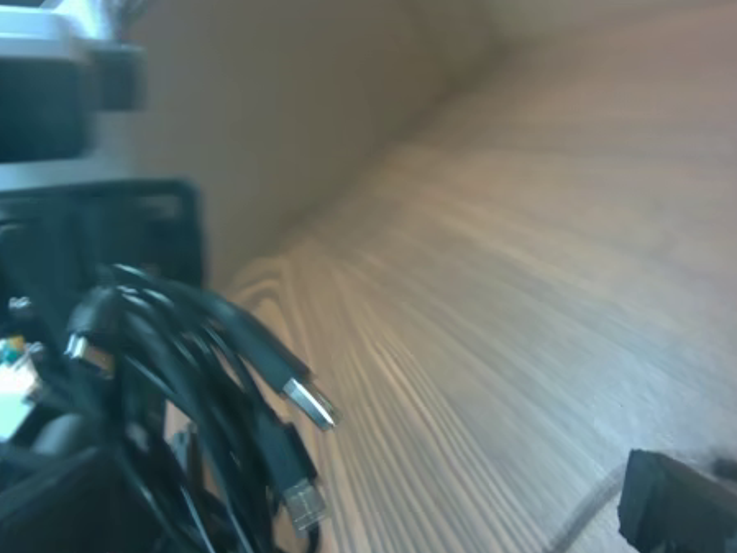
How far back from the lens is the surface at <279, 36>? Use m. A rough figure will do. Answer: Around 0.86 m.
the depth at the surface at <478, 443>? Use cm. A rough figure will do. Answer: Around 34 cm.
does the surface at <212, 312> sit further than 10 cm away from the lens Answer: Yes.
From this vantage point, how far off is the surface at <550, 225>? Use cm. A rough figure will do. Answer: Around 47 cm.
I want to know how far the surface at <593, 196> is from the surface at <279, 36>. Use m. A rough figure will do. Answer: Around 0.61 m.
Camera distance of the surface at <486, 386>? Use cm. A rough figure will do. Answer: Around 37 cm.
